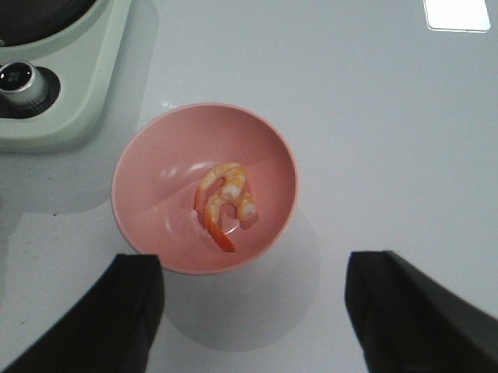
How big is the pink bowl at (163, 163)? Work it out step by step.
True size ≈ 13.4 cm
Edges: (111, 188), (296, 188)
Apparent size = 296 - 111 = 185 px
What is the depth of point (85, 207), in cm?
33.6
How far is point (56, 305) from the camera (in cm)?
30.0
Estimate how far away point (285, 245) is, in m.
0.32
